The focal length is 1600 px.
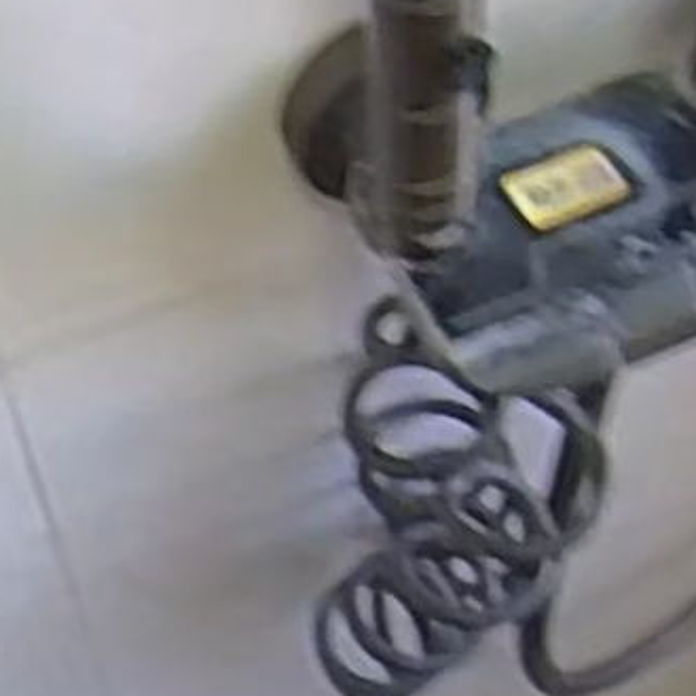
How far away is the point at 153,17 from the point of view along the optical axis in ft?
1.352

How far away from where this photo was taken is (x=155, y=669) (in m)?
0.697

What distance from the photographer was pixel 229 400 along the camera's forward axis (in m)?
0.574

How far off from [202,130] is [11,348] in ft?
0.315

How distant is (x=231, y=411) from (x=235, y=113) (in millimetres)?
154

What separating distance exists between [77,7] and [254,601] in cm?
33.4

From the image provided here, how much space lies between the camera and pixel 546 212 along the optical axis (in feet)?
1.389

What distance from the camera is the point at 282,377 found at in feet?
1.876

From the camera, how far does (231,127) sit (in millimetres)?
460

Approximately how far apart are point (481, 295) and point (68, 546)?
24.5 centimetres

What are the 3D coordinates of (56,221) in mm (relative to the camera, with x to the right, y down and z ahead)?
(-84, -37, 456)

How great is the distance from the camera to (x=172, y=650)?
0.688 metres

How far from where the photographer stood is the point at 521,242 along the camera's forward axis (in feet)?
1.374

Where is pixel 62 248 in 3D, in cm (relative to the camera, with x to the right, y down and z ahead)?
(-8.4, -2.9, 46.8)

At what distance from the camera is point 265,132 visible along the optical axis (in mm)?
466

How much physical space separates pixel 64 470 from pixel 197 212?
0.125m

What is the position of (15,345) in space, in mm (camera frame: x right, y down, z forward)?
(-103, 0, 492)
